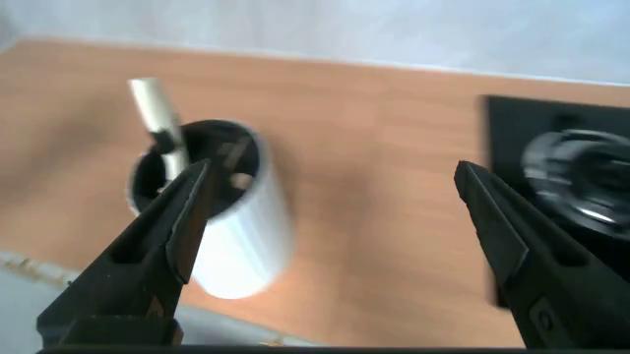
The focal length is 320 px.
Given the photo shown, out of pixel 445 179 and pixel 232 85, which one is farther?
pixel 232 85

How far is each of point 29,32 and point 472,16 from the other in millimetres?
1235

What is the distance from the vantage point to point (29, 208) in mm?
626

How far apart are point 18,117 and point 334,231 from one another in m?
0.888

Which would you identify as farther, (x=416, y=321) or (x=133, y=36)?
(x=133, y=36)

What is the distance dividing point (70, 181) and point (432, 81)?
0.799 meters

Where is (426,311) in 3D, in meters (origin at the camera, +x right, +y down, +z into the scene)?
(0.158, 0.187, 0.441)

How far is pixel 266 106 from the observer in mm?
736

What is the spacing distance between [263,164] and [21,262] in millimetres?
522

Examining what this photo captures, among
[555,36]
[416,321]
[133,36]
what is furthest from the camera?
[133,36]

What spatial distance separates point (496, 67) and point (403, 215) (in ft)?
1.355

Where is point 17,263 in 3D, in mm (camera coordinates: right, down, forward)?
(-521, 152, 560)

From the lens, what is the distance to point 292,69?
781mm

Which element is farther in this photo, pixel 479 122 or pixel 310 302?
pixel 479 122

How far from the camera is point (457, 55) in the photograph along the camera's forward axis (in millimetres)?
681

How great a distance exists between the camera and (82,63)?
908 millimetres

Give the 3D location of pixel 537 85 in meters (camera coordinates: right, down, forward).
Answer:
(0.477, -0.195, 0.669)

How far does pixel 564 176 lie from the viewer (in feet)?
1.749

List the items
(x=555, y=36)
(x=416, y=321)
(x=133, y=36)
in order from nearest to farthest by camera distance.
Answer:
1. (x=416, y=321)
2. (x=555, y=36)
3. (x=133, y=36)

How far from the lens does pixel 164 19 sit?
794 mm

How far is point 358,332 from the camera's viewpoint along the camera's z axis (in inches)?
17.06

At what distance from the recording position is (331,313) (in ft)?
1.479

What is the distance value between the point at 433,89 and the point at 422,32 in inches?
4.70
